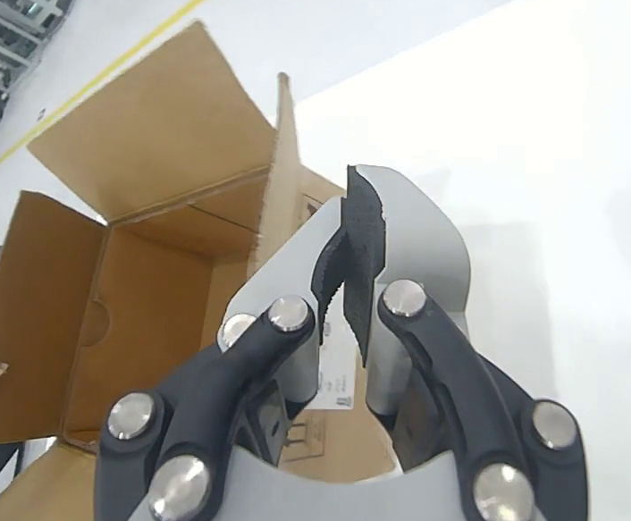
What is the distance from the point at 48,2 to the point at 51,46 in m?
0.438

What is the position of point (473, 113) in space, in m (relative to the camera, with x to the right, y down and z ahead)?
(0.159, -0.148, 0.409)

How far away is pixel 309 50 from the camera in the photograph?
5.144ft

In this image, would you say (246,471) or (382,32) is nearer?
(246,471)

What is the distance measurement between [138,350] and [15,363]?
0.130 meters

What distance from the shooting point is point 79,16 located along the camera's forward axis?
369.4 cm

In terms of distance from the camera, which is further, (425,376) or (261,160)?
(261,160)

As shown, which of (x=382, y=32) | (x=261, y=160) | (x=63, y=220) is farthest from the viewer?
(x=382, y=32)

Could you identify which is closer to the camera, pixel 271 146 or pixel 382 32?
pixel 271 146

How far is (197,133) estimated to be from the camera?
0.347 meters

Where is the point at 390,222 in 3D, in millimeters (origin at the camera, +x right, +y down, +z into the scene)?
(16, -8, 96)

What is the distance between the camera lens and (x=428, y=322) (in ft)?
0.265

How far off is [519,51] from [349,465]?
407mm

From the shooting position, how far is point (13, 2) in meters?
3.982

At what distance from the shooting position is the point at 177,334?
57.4 cm

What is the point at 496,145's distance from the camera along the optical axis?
386mm

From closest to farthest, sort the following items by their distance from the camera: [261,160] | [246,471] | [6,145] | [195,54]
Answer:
1. [246,471]
2. [195,54]
3. [261,160]
4. [6,145]

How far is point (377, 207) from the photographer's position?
0.102 meters

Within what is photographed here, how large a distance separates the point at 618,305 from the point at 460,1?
121.7 centimetres

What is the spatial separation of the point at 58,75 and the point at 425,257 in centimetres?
434.6

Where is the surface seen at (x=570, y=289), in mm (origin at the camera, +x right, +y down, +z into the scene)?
(199, 25, 323)

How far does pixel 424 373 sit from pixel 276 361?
2.7 cm

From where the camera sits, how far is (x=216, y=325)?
0.585m
